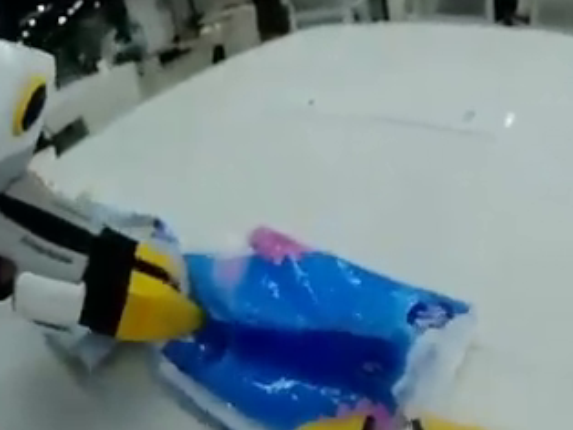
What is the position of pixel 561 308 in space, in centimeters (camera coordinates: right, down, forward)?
(13.3, 4.6, 15.1)

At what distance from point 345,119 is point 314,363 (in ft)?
1.01

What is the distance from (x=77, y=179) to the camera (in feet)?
1.74

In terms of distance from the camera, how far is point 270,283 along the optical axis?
181mm

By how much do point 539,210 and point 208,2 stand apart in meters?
6.35

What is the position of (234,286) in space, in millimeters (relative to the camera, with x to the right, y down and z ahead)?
(-26, 34, 186)

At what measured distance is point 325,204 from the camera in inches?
11.04

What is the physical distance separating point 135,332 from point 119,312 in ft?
0.04

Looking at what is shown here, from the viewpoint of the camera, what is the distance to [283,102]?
50.6 cm

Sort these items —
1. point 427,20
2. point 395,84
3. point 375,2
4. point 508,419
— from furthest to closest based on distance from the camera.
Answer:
point 375,2, point 427,20, point 395,84, point 508,419

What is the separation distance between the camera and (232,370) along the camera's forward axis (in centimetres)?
17.1

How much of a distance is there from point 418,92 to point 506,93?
10.6 centimetres

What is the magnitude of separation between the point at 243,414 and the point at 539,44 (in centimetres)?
75.0

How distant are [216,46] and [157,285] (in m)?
5.68

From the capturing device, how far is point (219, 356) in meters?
0.18

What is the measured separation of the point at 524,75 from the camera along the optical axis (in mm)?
423

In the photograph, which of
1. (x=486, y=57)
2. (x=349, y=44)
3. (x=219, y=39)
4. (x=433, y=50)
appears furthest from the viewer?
(x=219, y=39)

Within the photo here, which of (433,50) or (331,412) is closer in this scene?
(331,412)

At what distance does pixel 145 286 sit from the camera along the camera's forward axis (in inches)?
6.48

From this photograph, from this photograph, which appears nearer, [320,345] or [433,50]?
[320,345]

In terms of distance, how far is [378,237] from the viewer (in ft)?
0.77

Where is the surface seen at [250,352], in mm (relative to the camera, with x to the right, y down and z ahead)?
(-18, 62, 171)

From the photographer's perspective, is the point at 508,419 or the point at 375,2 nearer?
the point at 508,419
